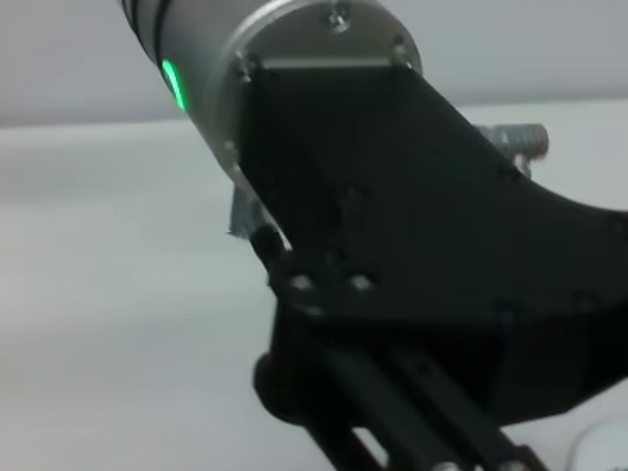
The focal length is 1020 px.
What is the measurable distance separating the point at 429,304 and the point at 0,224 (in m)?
0.50

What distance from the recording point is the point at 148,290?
56.6 centimetres

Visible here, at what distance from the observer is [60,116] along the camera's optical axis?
2.464ft

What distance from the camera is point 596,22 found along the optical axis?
29.39 inches

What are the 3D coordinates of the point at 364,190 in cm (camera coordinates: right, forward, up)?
(1.0, 20.7, 0.9)

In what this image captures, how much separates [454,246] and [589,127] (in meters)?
0.57

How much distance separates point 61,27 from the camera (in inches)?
28.20

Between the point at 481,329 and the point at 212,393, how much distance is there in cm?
32.8

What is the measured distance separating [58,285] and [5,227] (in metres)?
0.08

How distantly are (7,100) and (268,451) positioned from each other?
1.294 ft

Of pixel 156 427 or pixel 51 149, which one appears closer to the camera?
pixel 156 427

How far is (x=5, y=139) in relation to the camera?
72.7 cm

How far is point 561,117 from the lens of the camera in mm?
749

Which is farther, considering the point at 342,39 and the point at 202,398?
the point at 202,398

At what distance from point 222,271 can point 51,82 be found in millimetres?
244

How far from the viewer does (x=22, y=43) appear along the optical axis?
0.72m

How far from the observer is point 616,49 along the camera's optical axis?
2.492 ft

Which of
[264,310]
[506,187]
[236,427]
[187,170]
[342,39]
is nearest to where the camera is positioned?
[506,187]

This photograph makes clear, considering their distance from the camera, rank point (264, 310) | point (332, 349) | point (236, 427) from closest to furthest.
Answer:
point (332, 349)
point (236, 427)
point (264, 310)

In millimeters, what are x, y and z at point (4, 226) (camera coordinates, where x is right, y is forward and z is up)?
(-185, 627, 6)

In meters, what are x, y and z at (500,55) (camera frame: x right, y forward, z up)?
(0.139, 0.756, 0.135)

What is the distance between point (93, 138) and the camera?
728mm

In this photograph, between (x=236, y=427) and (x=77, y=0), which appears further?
(x=77, y=0)
